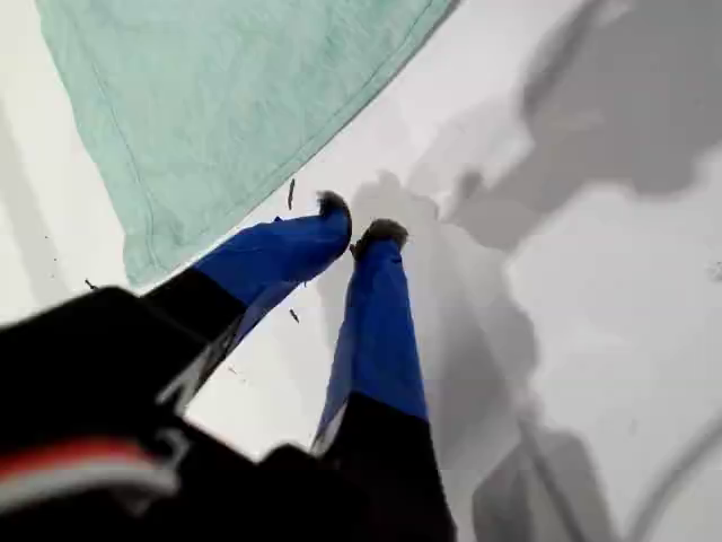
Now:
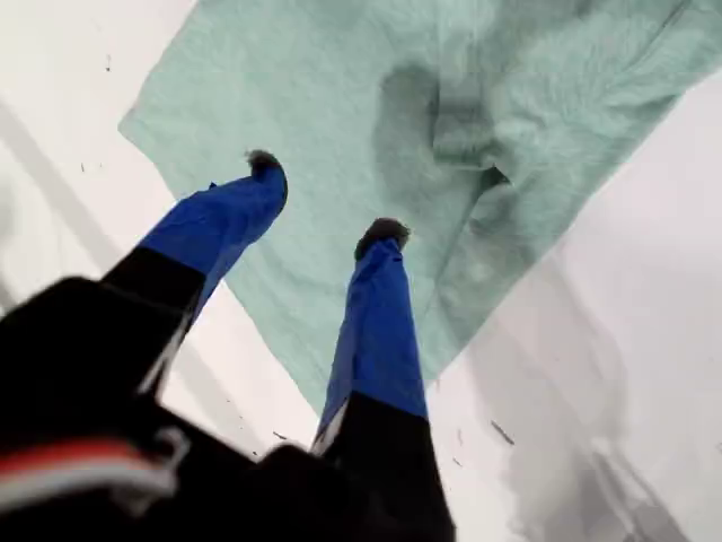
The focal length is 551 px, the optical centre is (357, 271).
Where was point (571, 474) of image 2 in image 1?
[429, 368]
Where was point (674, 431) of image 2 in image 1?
[588, 298]
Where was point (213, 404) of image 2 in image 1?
[31, 250]
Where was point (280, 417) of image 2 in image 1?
[96, 269]
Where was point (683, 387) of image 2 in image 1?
[613, 217]
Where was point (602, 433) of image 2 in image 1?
[482, 298]
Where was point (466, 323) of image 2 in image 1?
[323, 120]
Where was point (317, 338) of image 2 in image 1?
[147, 152]
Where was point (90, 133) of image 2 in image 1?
out of view
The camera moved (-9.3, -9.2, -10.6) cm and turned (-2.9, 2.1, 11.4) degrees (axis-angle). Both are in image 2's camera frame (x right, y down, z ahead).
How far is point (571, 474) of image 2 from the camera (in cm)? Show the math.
In image 1: (429, 368)
Lens distortion: small
Without the rotation = (429, 368) rotated by (2.9, -2.1, -11.4) degrees = (423, 325)
Parallax in y = 325 - 474 = -149 px
Pixels from centre = 325 - 271 = 54 px
Depth = (focal length * move down - pixels from centre * move ahead) / parallax = (551 * (-9.2) - 54 * (-10.6)) / (-149) = (-5069.2 - (-572.4)) / (-149) = -4496.8 / (-149) = 30.2 cm
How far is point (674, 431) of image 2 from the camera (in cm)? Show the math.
In image 1: (588, 298)
Lens distortion: small
Without the rotation = (588, 298) rotated by (2.9, -2.1, -11.4) degrees = (563, 227)
Parallax in y = 227 - 431 = -204 px
Pixels from centre = 227 - 271 = -44 px
Depth = (focal length * move down - pixels from centre * move ahead) / parallax = (551 * (-9.2) - (-44) * (-10.6)) / (-204) = (-5069.2 - 466.4) / (-204) = -5535.6 / (-204) = 27.1 cm
